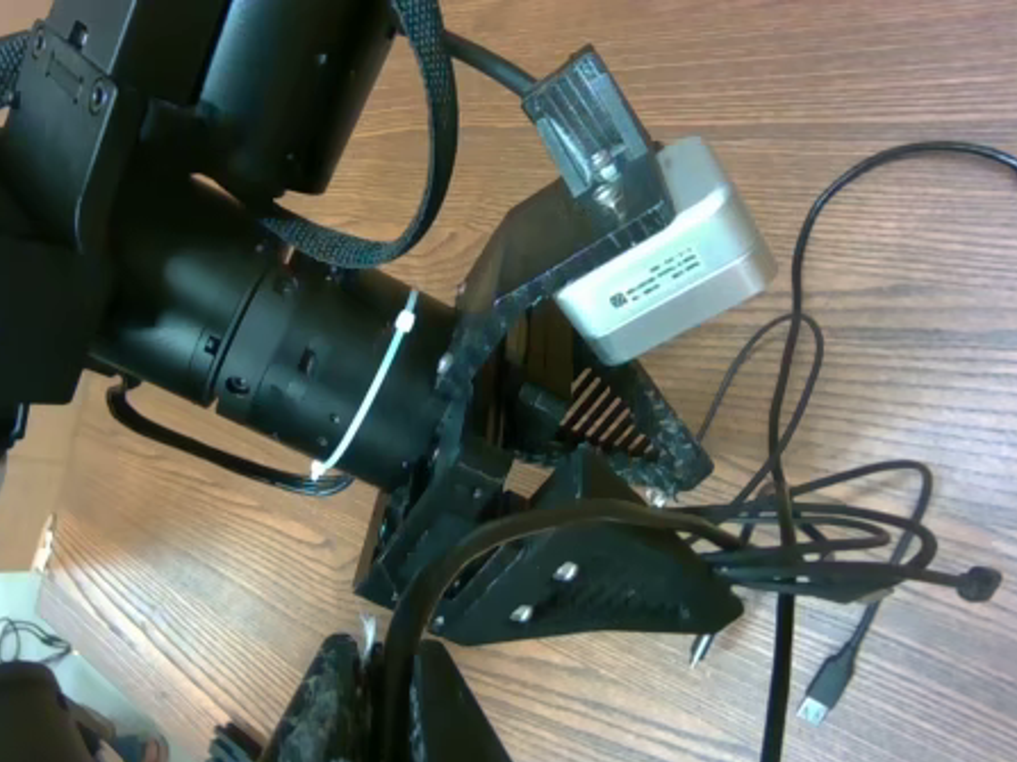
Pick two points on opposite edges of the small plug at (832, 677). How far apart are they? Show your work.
True size ≈ 4.7 cm
Edge pixels: (808, 719), (850, 648)
Size in pixels = √((850 − 808)² + (719 − 648)²) = 82 px
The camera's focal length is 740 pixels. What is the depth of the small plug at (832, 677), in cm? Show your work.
Depth = focal length × true size / size in pixels = 740 × 4.7 / 82 = 42.4 cm
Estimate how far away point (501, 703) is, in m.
0.53
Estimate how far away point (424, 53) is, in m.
0.17
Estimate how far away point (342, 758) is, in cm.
6.9
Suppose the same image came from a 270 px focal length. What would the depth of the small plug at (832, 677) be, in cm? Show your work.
Depth = focal length × true size / size in pixels = 270 × 4.7 / 82 = 15.5 cm
